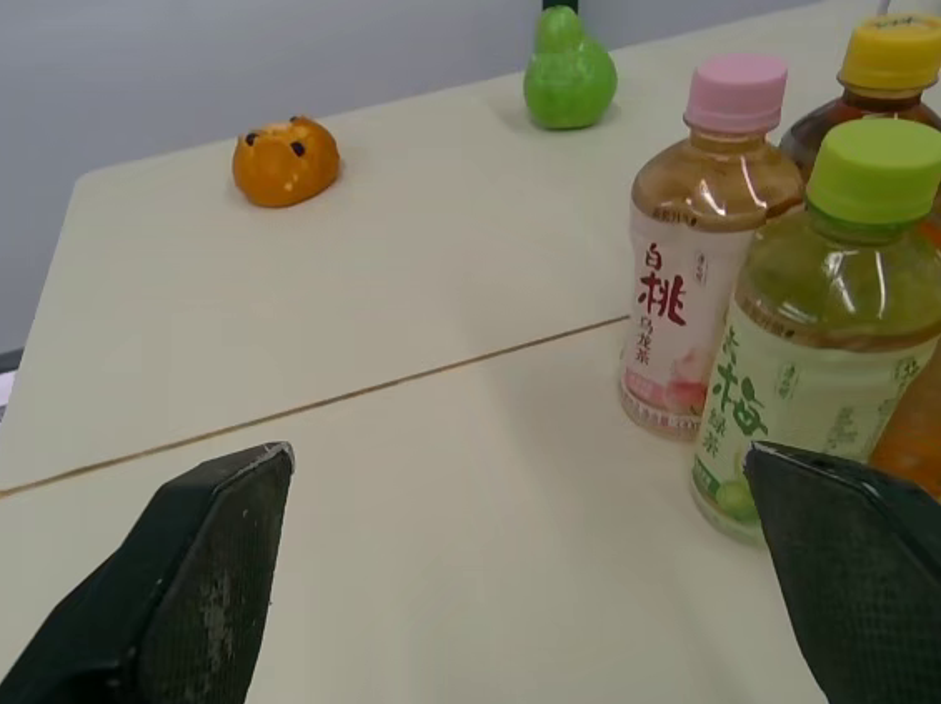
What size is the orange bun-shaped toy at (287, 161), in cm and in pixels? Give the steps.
Physical size ~ 8.2 cm
Edges: (235, 179), (337, 146)
Size in pixels = sqrt((337 - 235)**2 + (179 - 146)**2) = 107 px
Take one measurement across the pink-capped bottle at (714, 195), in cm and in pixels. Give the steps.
Physical size ~ 14.9 cm
Edges: (622, 401), (777, 58)
Size in pixels = sqrt((777 - 622)**2 + (401 - 58)**2) = 376 px
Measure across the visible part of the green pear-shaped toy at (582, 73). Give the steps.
Physical size ~ 7.2 cm
Edges: (530, 60), (617, 83)
Size in pixels = sqrt((617 - 530)**2 + (83 - 60)**2) = 90 px
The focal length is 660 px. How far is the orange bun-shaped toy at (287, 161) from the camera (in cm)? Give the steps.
Distance = focal length * physical size / size in pixels = 660 * 8.2 / 107 = 50.6 cm
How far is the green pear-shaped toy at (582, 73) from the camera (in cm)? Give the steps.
Distance = focal length * physical size / size in pixels = 660 * 7.2 / 90 = 52.8 cm
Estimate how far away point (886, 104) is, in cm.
22.6
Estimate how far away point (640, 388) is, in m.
0.290
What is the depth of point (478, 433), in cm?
31.7
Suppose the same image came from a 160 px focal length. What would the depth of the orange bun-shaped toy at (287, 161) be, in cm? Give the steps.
Distance = focal length * physical size / size in pixels = 160 * 8.2 / 107 = 12.3 cm
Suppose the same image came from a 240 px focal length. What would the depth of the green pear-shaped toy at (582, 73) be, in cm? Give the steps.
Distance = focal length * physical size / size in pixels = 240 * 7.2 / 90 = 19.2 cm
